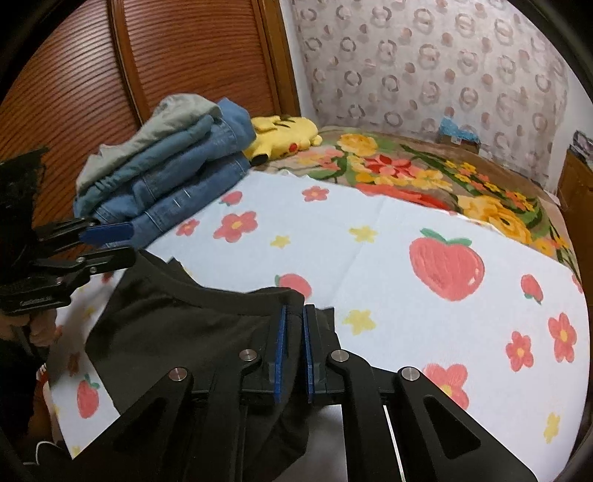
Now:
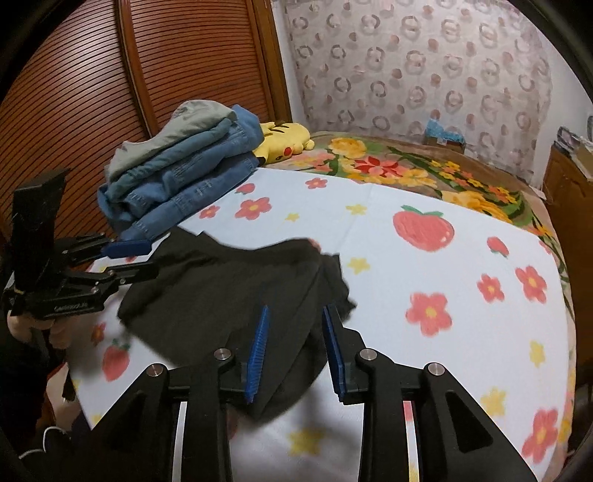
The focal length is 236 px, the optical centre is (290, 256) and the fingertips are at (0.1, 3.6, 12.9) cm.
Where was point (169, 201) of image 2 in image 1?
[143, 215]
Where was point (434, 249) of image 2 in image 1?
[459, 298]
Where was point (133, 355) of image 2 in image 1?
[102, 397]
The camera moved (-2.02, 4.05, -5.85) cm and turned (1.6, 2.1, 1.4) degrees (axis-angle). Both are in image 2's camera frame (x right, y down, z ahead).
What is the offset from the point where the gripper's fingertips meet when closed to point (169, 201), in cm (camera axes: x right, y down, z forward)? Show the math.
Same point in image 1: (143, 215)
Lens distortion: too large to triangulate
Depth by eye ≈ 29.9 cm
Right of the camera ≈ -17.4 cm
Down from the camera ≈ -7.8 cm
From the fingertips = (right, down, depth) - fingertips = (-17.4, -7.8, 29.9) - (0.1, 3.6, 12.9) = (-17.5, -11.4, 17.0) cm
Between the fingers? no
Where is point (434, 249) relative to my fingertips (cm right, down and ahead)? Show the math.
Same point in image 1: (459, 298)
Lens distortion: too large to triangulate
Depth by eye ≈ 21.5 cm
Right of the camera ≈ 15.2 cm
Down from the camera ≈ -0.7 cm
From the fingertips = (right, down, depth) - fingertips = (15.2, -0.7, 21.5) - (0.1, 3.6, 12.9) = (15.1, -4.3, 8.6) cm
Between the fingers? no
